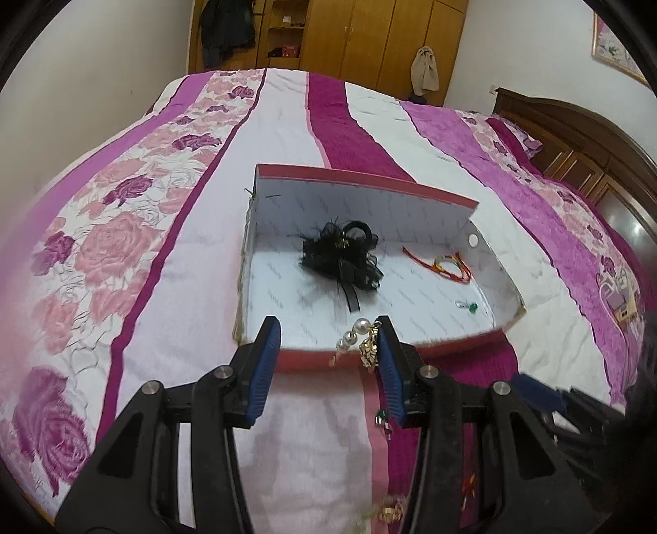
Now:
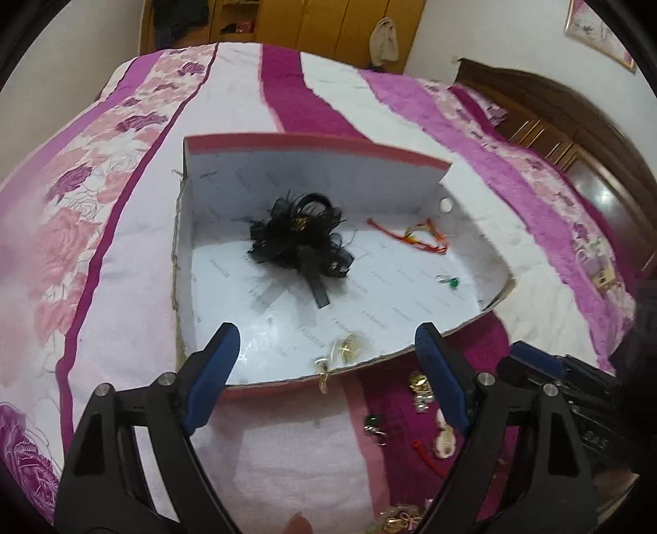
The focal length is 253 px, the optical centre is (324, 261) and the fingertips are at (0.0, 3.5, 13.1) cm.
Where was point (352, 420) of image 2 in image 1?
[366, 410]
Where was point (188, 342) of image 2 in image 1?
[244, 327]
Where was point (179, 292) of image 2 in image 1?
[243, 287]
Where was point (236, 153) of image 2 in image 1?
[296, 181]
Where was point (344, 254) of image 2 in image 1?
[376, 271]
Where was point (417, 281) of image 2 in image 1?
[438, 303]
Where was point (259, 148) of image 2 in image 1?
[315, 180]
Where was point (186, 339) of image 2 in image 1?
[244, 323]
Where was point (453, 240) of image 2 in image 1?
[477, 273]
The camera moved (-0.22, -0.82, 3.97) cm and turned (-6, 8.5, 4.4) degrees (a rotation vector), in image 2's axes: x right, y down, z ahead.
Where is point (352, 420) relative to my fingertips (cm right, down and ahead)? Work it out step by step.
In image 1: (366, 410)
Lens distortion: significant, but it mostly cancels in the depth
Without the rotation = (366, 410) rotated by (6, -8.5, -4.4) degrees = (336, 372)
Shift in y = 372 − 420 = -48 px
Pixels from centre = 372 − 261 = 111 px
Depth = (focal length × move down − pixels from centre × move ahead) / shift = (253 × (-0.82) − 111 × 3.97) / (-48) = (-207.46 − 440.67) / (-48) = -648.13 / (-48) = 13.5 cm
Right of the camera ≈ 1.8 cm
Down from the camera ≈ 10.0 cm
From the fingertips = (right, down, depth) − fingertips = (1.8, 10.0, 13.5) − (0.0, 3.5, 13.1) = (1.8, 6.5, 0.4) cm
Would the fingertips close on that exact spot? no
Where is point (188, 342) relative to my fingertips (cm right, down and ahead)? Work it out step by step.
In image 1: (244, 327)
Lens distortion: too large to triangulate
Depth by eye ≈ 11.7 cm
Right of the camera ≈ -7.3 cm
Down from the camera ≈ 4.4 cm
From the fingertips = (right, down, depth) − fingertips = (-7.3, 4.4, 11.7) − (0.0, 3.5, 13.1) = (-7.3, 0.9, -1.4) cm
Would the fingertips close on that exact spot? no
